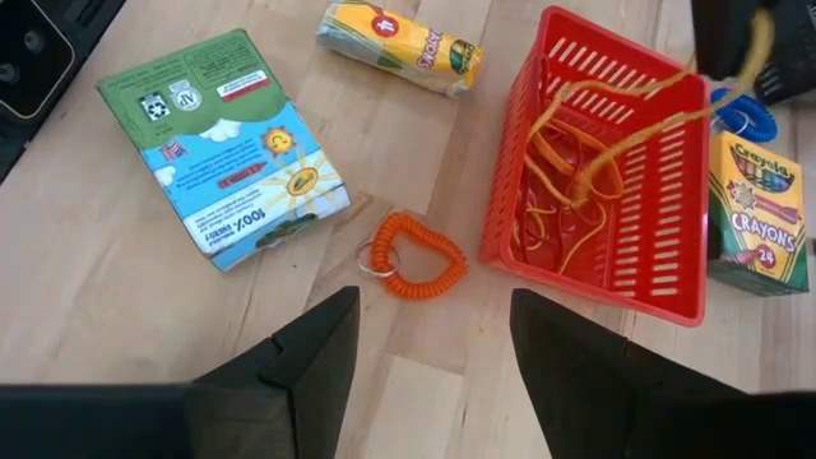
(1) In this image, would the yellow-green crayon box @ (757, 250) be right or left of the orange coil?
Solution: right
(2) i'm wondering: would 0.06m forward take the fingertips past the orange coil? True or false?
Solution: false
(3) Would the gripper's fingertips pass the yellow-green crayon box @ (757, 250) on a forward move of 0.1m? True or false?
Solution: false
